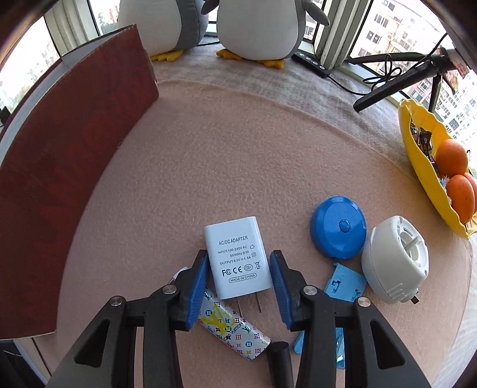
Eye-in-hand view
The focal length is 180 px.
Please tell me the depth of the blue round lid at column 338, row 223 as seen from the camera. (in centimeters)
Around 12.4 cm

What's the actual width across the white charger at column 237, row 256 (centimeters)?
Around 3.4 cm

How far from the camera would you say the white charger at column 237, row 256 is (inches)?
Around 4.2 in

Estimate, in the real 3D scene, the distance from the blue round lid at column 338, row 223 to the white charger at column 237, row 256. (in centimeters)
Around 8.0 cm

